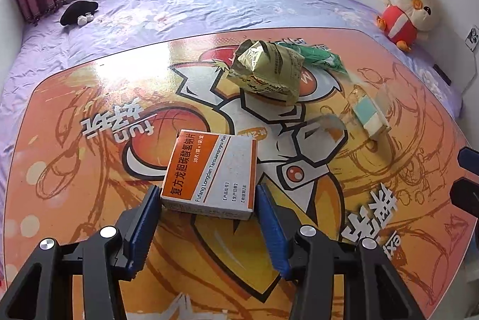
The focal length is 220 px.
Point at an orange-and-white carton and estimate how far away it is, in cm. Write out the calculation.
Position in the image: (210, 172)
Edge pixels: (167, 169), (254, 179)
Span in pixels = sqrt((254 - 167)**2 + (179 - 169)**2) = 88 px
Physical span ~ 4.9 cm
Distance = focal length * physical span / span in pixels = 220 * 4.9 / 88 = 12.2 cm
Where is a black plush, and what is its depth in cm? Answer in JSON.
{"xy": [80, 7], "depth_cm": 84.7}
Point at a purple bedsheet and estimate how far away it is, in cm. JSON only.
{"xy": [196, 1], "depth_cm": 95.6}
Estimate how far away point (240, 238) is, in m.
0.11
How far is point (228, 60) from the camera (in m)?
0.22
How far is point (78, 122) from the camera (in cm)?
16.6
